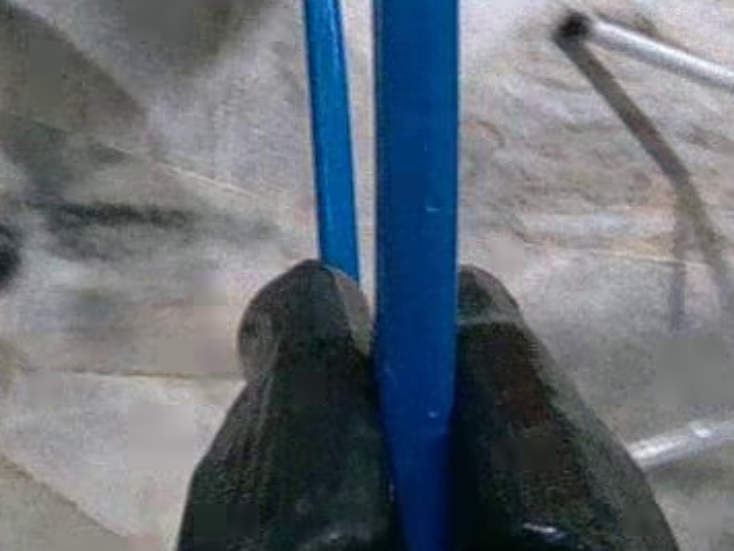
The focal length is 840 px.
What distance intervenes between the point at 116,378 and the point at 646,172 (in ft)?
1.933

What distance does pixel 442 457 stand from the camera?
0.067m

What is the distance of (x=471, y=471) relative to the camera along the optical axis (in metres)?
0.063

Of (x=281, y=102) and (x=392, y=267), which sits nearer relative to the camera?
(x=392, y=267)

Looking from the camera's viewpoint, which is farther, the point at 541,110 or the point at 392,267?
the point at 541,110

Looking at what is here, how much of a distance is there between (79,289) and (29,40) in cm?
21.9

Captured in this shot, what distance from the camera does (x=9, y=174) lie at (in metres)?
0.702

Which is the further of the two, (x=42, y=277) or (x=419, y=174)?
(x=42, y=277)

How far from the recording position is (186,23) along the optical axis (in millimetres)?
754

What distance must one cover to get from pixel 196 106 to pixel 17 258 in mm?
208

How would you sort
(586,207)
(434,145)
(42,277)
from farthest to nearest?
(586,207) → (42,277) → (434,145)

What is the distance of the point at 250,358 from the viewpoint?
2.98 inches

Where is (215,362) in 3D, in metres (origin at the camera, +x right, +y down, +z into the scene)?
(-0.139, 0.079, 0.757)

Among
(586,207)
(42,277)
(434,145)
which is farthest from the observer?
(586,207)

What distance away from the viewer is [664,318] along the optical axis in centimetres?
92.2

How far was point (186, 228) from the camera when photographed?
0.751m

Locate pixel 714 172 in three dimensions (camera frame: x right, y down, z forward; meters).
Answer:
(0.382, -0.113, 0.946)

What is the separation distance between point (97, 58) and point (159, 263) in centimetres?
18.7

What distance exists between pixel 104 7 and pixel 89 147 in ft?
0.407

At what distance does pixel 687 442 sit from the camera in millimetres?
832

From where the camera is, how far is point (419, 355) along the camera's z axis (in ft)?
0.217

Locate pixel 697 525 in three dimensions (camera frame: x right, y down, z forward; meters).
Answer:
(0.360, 0.272, 0.924)

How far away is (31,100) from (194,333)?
246 millimetres
